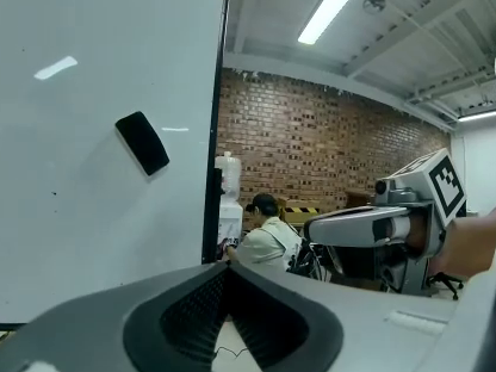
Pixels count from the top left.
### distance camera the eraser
302 mm

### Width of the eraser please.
61 mm

